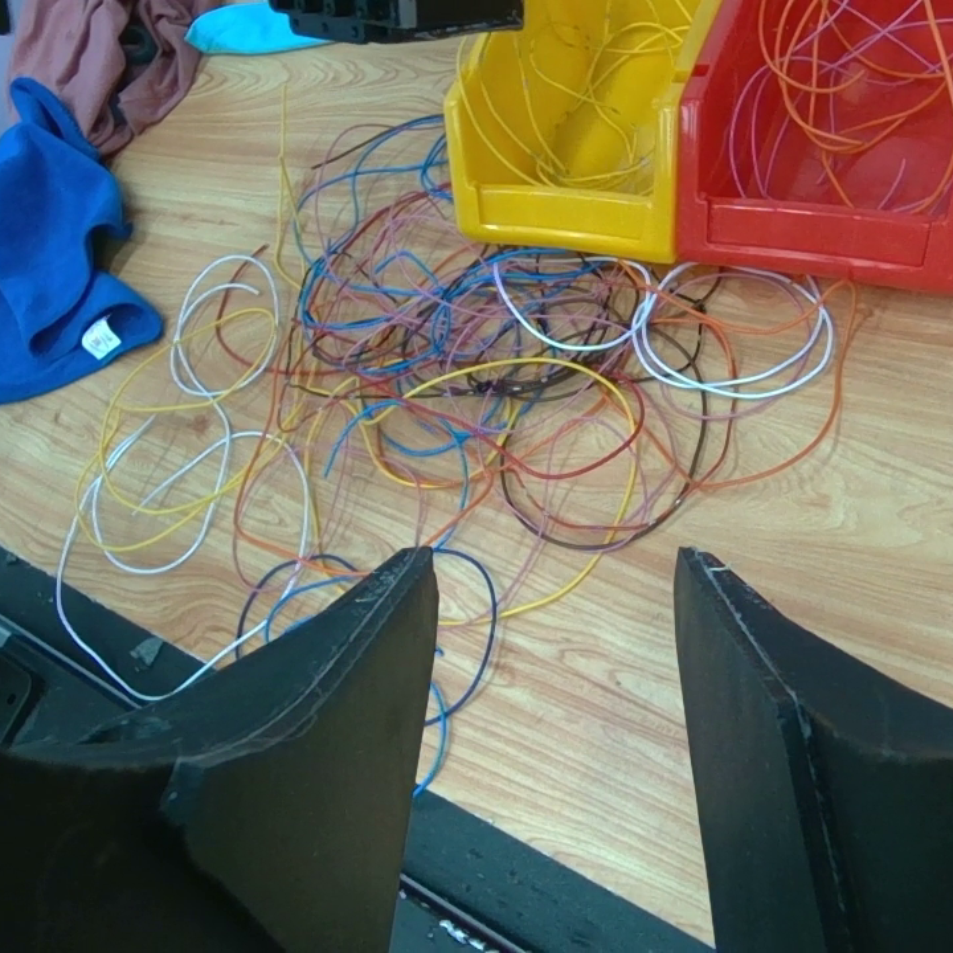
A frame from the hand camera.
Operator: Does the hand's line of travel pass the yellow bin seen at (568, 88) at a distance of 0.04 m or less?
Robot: no
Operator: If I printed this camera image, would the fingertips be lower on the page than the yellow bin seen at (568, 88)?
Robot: yes
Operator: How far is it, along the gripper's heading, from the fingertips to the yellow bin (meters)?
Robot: about 0.369 m
